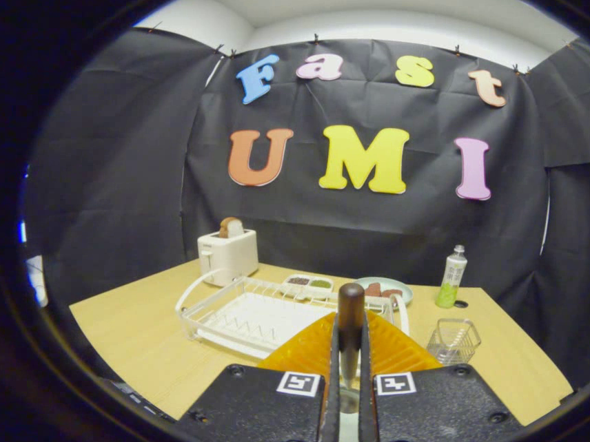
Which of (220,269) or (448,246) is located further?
(448,246)

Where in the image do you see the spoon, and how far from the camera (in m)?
(351, 318), 0.100 m

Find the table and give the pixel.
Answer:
[133, 345]

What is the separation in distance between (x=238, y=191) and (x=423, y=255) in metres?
0.832

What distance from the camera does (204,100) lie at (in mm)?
975

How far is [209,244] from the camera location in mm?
591

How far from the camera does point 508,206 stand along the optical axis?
0.589 metres

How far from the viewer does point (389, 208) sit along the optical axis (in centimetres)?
78.0

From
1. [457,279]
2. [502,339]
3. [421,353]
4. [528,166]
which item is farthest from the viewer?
[528,166]

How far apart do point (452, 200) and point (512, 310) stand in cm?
72.1

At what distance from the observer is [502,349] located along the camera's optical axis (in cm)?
22.5

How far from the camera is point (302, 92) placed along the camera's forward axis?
84.8 cm

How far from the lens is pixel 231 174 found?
0.968m

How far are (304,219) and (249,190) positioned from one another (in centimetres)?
28.5

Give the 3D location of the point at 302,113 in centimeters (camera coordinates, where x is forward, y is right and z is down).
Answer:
(85.5, 0.1, -53.0)

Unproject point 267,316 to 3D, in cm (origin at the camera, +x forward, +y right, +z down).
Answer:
(46.0, -7.6, 24.3)

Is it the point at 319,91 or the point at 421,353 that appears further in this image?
the point at 319,91

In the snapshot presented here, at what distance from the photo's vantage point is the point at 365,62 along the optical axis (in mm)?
747

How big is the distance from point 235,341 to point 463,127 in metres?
1.088
